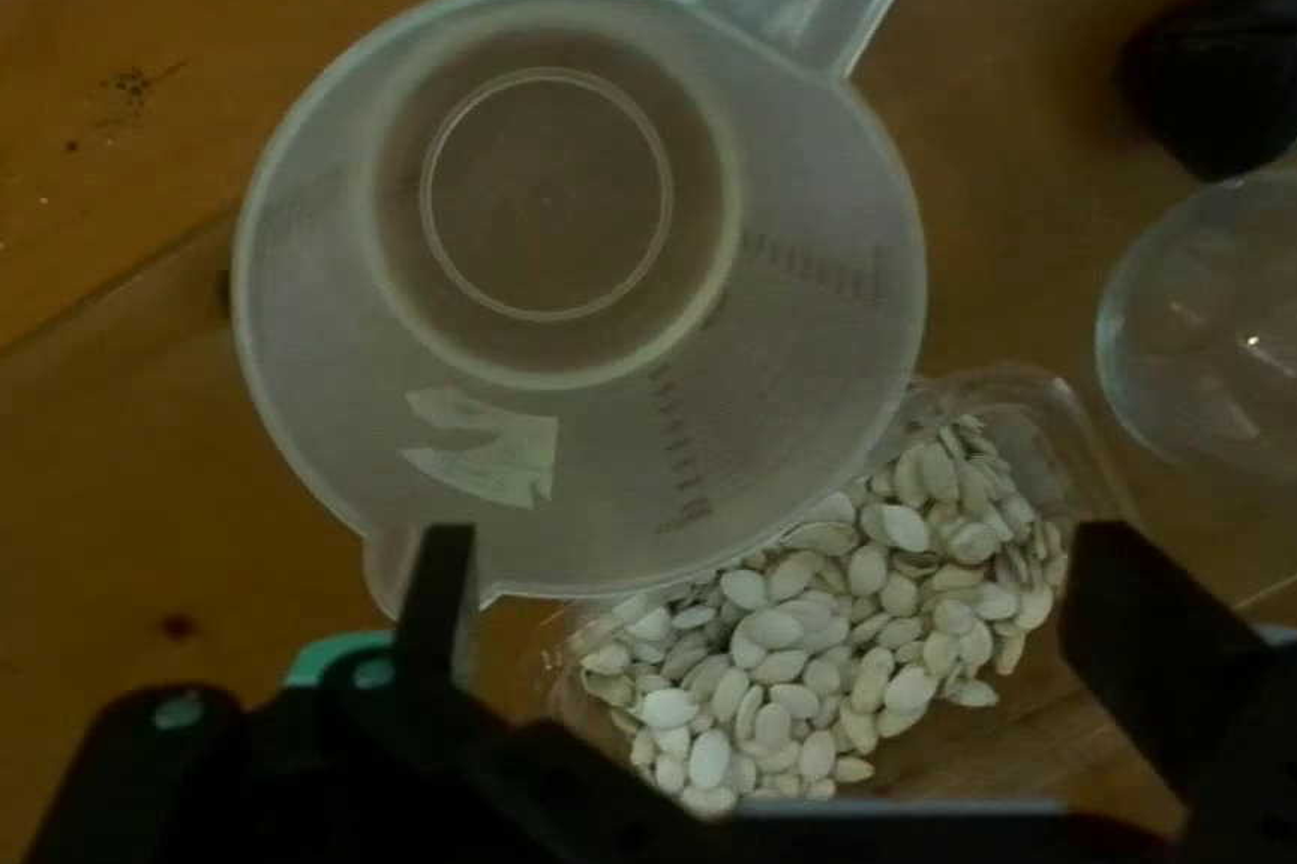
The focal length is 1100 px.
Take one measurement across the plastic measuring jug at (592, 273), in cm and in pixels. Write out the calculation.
True span ≈ 13.3 cm
Edge pixels: (257, 406), (896, 154)
Apparent span = sqrt((896 - 257)^2 + (406 - 154)^2) = 687 px
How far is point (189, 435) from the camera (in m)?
0.35
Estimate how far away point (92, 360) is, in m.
0.34
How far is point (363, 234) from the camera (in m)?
0.31
